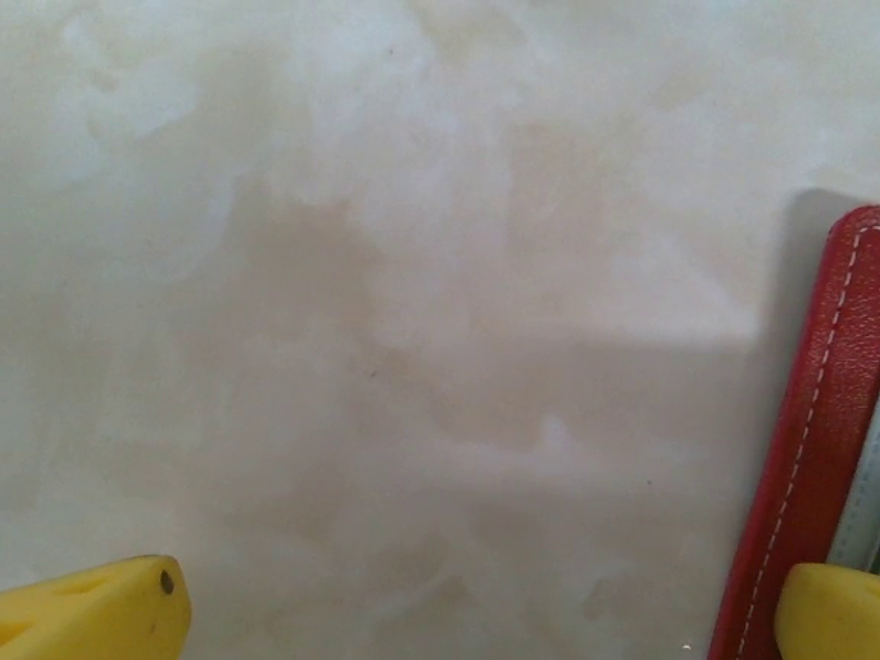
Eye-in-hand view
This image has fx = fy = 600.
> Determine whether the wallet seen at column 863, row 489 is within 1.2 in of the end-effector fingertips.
No
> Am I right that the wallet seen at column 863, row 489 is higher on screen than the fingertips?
Yes
